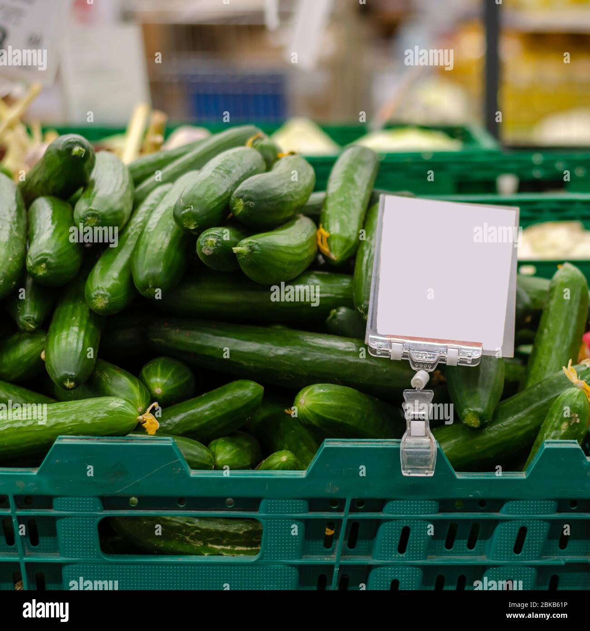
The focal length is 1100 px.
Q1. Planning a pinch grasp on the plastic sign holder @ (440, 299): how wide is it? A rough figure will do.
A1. 10 centimeters

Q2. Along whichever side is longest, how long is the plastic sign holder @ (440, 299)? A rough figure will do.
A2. 20 centimeters

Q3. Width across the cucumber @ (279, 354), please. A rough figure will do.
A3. 4 centimeters

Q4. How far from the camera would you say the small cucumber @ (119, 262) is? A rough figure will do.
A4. 83 centimeters

